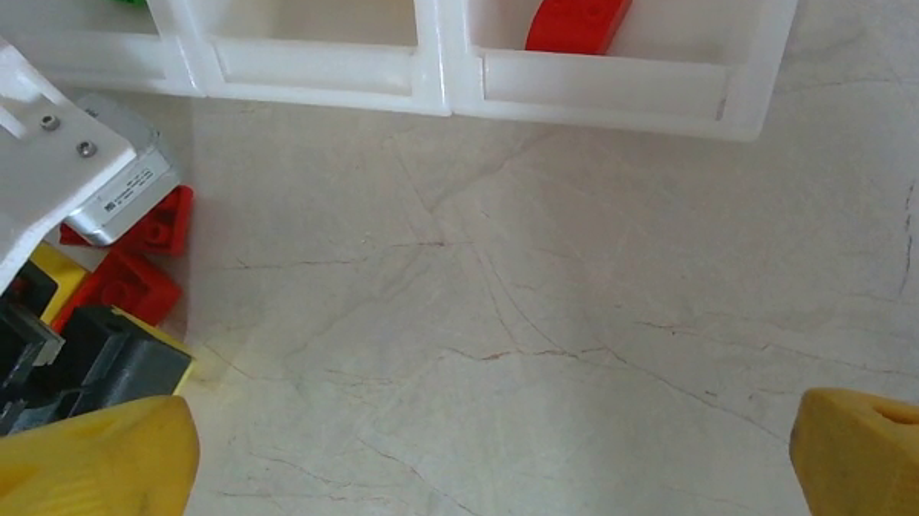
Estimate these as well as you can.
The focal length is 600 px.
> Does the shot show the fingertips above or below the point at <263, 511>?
above
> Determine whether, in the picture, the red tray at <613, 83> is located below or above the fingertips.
above
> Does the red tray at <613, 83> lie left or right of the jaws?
right
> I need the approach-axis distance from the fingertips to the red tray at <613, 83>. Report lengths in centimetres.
15.3
